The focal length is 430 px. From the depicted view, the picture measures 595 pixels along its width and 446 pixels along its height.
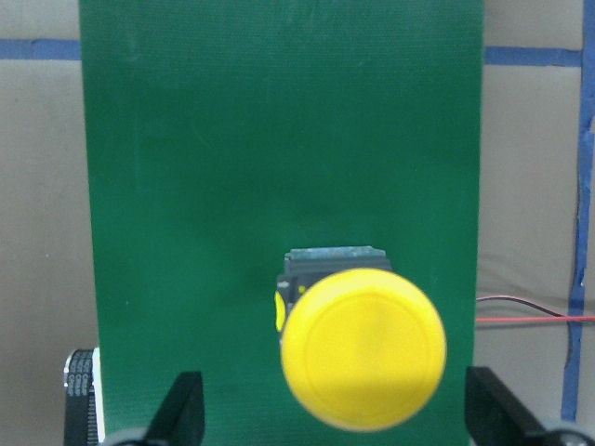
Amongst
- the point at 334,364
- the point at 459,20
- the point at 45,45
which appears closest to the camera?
the point at 334,364

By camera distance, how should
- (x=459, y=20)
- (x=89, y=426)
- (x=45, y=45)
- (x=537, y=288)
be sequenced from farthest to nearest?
(x=537, y=288), (x=45, y=45), (x=89, y=426), (x=459, y=20)

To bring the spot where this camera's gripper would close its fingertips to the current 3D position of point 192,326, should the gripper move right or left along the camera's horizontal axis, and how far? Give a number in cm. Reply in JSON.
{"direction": "left", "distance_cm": 5.3}

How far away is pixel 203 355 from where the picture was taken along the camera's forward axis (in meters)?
0.169

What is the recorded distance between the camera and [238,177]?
0.163 meters

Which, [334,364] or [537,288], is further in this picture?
[537,288]

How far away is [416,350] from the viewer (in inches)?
4.92

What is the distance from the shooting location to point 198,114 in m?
0.160

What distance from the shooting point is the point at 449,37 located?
16.3 centimetres

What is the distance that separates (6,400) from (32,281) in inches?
2.78

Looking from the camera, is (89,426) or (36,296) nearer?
(89,426)

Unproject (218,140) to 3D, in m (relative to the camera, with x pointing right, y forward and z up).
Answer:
(-0.030, 0.162, 0.031)

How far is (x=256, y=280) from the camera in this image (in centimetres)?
16.8

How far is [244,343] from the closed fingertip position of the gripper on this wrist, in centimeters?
3.7

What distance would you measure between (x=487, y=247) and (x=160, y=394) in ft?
0.622

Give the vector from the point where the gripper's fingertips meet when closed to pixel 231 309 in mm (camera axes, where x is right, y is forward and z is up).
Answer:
(-38, 8, 24)

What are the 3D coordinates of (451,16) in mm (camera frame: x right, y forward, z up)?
(57, 162, 78)

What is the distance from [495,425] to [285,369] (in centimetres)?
6.2

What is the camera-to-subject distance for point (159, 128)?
159 millimetres

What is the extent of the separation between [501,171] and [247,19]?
166mm

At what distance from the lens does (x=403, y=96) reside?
165 mm

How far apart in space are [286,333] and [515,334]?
0.186 m

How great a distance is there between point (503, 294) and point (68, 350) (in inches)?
9.81

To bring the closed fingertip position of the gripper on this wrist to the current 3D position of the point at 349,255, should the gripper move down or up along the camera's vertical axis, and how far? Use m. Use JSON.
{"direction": "up", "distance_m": 0.045}

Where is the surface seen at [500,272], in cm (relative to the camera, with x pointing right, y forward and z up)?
(11.7, 25.2, -2.9)

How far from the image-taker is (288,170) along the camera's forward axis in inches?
6.48

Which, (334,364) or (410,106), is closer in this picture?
(334,364)
